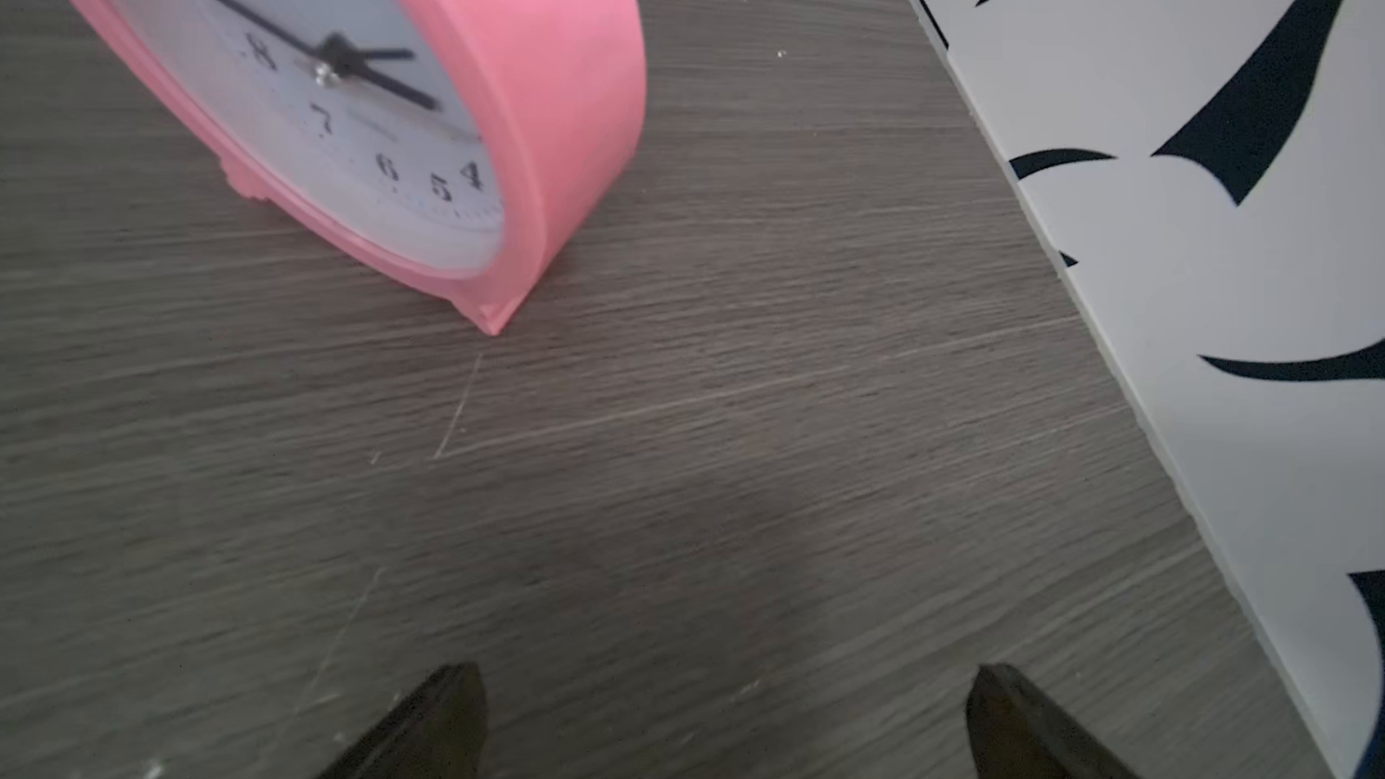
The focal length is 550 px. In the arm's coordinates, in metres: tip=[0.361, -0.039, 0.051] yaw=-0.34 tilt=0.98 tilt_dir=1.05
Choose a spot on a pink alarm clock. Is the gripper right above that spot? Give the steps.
Pink alarm clock: pixel (391, 133)
Going straight down, the gripper lands at: (703, 690)
Error right in the picture ≈ -0.080 m
Error up in the picture ≈ 0.094 m
Picture right, in the arm's axes = (cos(yaw), sin(yaw)) = (cos(-0.34), sin(-0.34)) = (0.943, -0.333)
Picture up, in the arm's axes = (-sin(yaw), cos(yaw)) = (0.333, 0.943)
Move = error right * picture right + error up * picture up = -0.080 * (0.943, -0.333) + 0.094 * (0.333, 0.943) = (-0.044, 0.115) m
Goal = tip + move = (0.361, -0.039) + (-0.044, 0.115) = (0.317, 0.076) m
Length of the move = sqrt((-0.044)^2 + 0.115^2) = 0.123 m
Lined up (within 0.02 m)? 0.123 >= 0.02, so no
